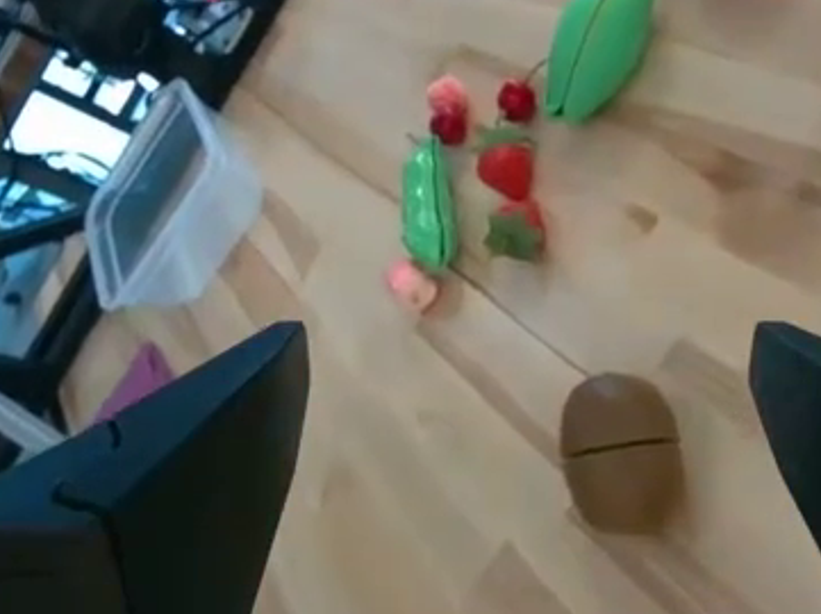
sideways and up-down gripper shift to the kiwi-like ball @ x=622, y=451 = 4.5 centimeters to the right; 13.2 centimeters down
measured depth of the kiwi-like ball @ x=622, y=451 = 29.4 centimeters
